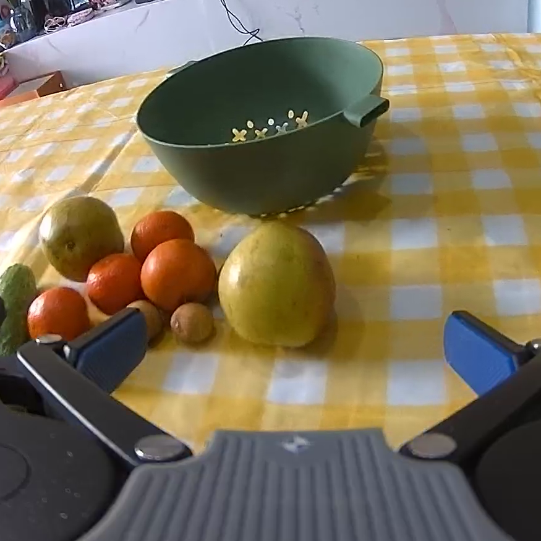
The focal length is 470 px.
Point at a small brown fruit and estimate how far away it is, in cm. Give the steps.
Pixel: (192, 323)
Edge pixels: (170, 323), (214, 323)
Size in pixels = 214 - 170 = 44 px
True size ~ 2.5 cm
Depth = focal length * true size / size in pixels = 470 * 2.5 / 44 = 26.7 cm
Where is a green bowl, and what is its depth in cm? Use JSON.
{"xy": [268, 153], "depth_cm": 27.9}
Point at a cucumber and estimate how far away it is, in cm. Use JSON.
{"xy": [17, 290], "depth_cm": 28.4}
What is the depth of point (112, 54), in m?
1.86
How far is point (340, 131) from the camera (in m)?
0.29
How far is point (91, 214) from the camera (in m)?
0.30
